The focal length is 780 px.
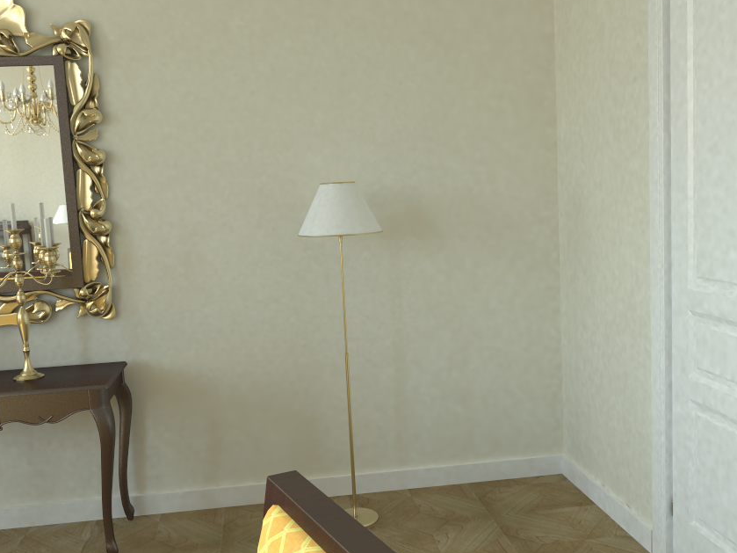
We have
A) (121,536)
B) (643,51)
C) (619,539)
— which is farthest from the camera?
(121,536)

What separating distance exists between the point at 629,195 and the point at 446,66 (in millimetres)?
1142

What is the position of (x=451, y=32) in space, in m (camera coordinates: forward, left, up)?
(3.77, -0.40, 1.18)

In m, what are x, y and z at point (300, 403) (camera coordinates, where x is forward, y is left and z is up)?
(3.84, 0.33, -0.63)

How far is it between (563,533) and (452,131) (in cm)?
192

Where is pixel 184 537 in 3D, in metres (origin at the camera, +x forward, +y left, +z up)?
(3.49, 0.83, -1.18)

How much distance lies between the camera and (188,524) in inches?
143

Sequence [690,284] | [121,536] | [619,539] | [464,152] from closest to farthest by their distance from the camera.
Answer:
[690,284] < [619,539] < [121,536] < [464,152]

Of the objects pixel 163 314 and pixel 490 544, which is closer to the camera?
pixel 490 544

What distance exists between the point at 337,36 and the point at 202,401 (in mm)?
1864

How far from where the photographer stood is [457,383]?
3.95m

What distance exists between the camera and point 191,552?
3342 millimetres

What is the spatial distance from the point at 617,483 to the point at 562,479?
0.54m

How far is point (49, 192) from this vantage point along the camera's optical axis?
11.6ft

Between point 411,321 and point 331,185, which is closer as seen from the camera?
point 331,185

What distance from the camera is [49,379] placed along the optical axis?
333cm

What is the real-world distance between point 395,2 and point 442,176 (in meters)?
0.85

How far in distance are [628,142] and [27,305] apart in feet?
9.06

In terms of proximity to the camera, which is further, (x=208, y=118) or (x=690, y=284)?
(x=208, y=118)

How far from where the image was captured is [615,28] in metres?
3.21

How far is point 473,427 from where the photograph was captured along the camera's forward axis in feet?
13.1

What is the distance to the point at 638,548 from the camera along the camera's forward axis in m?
3.19

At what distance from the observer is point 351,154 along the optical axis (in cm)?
376
